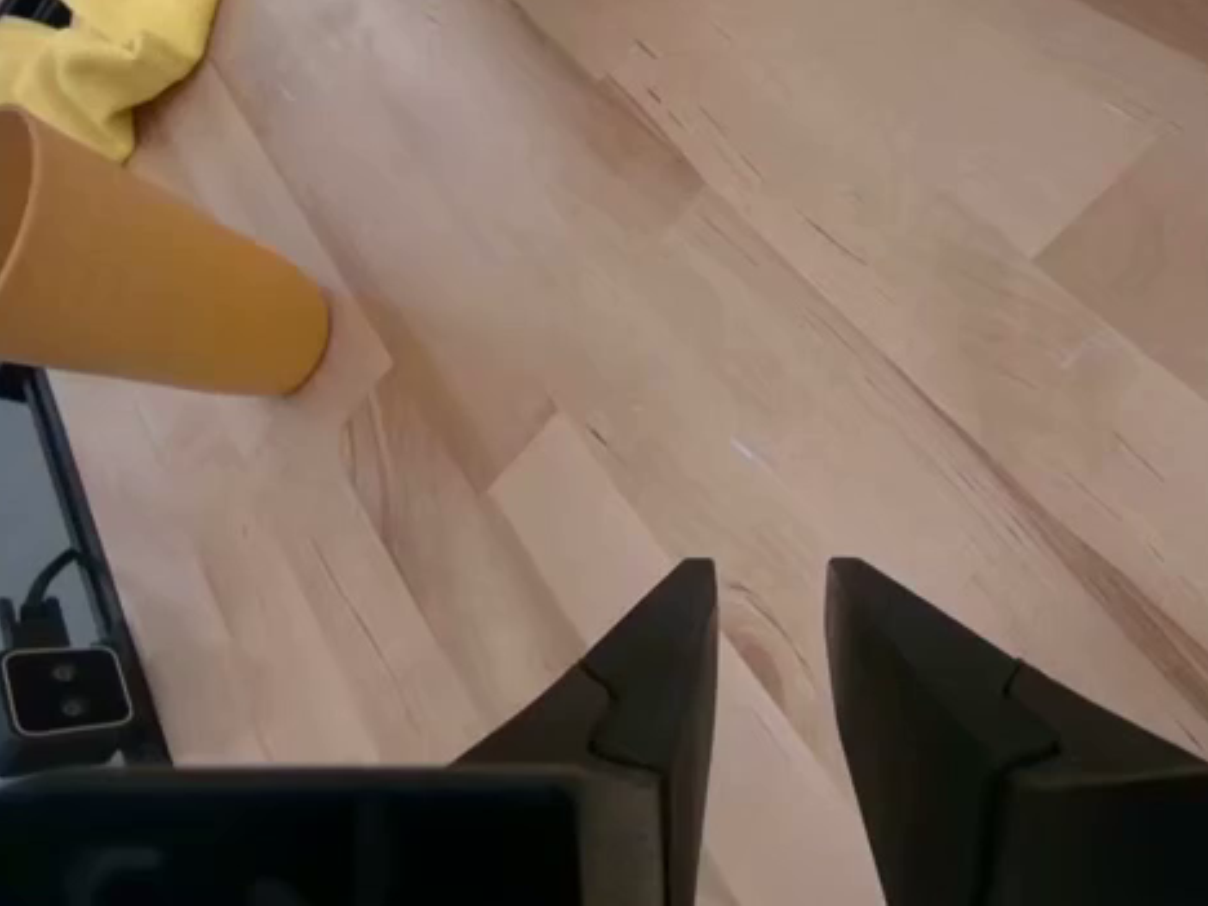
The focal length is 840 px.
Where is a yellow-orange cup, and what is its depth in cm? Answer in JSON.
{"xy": [70, 274], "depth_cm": 26.9}
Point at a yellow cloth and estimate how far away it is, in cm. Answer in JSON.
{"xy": [81, 70], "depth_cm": 44.7}
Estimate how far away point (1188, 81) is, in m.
0.23
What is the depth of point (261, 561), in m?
0.36
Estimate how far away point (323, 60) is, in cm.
41.6
